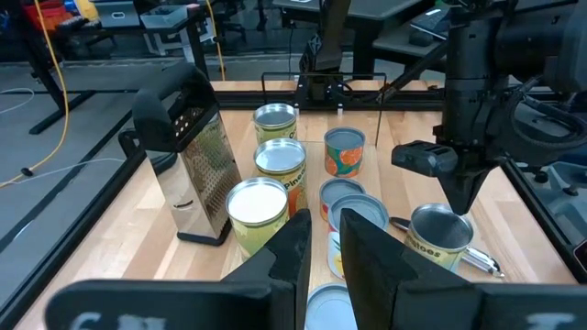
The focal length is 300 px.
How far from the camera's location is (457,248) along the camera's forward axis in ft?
1.027

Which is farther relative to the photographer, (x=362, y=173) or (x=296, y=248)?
(x=362, y=173)

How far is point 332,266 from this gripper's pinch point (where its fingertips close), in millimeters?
265

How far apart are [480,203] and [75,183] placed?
2.211 m

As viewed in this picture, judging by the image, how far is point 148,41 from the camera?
263.2cm

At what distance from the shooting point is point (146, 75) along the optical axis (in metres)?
3.136

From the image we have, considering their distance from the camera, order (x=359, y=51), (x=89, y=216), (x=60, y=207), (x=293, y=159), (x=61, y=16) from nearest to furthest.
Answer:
(x=293, y=159) < (x=89, y=216) < (x=359, y=51) < (x=60, y=207) < (x=61, y=16)

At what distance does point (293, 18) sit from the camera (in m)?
1.095

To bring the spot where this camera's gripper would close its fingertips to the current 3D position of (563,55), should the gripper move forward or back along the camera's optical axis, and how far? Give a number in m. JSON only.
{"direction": "forward", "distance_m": 0.095}

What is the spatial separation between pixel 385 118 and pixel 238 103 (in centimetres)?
37.2

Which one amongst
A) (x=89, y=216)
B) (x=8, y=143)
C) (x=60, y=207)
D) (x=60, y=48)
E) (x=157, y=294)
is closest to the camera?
(x=157, y=294)

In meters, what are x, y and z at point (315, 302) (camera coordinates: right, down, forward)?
(0.019, 0.126, 0.277)

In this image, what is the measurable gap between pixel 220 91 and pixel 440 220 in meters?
0.677

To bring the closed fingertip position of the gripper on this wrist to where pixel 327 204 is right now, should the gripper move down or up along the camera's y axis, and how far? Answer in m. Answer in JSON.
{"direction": "down", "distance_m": 0.031}

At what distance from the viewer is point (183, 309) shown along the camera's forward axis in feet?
0.118

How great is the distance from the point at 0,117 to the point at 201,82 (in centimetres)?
335.4

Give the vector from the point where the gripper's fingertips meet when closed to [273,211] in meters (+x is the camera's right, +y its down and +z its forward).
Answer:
(-0.033, 0.026, 0.202)

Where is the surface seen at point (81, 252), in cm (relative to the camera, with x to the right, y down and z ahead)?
(-32.9, 13.0, 45.0)

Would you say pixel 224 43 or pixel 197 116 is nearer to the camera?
pixel 197 116

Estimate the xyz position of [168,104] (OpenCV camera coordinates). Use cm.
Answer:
(-16.8, -8.4, 38.8)

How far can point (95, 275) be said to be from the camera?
42.0 centimetres

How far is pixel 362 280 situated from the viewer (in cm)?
7.9

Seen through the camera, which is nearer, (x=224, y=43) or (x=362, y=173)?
(x=362, y=173)

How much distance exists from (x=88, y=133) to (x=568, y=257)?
2.804 meters

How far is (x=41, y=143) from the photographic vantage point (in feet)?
7.429

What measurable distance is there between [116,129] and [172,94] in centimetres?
231.1

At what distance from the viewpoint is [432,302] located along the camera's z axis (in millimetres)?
46
